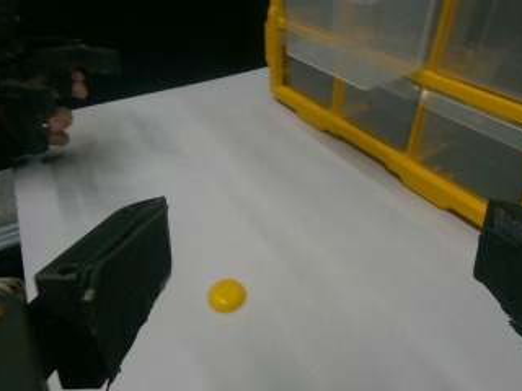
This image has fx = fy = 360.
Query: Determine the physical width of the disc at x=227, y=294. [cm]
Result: 2.9 cm
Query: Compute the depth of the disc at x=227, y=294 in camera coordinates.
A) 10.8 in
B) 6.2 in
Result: A) 10.8 in
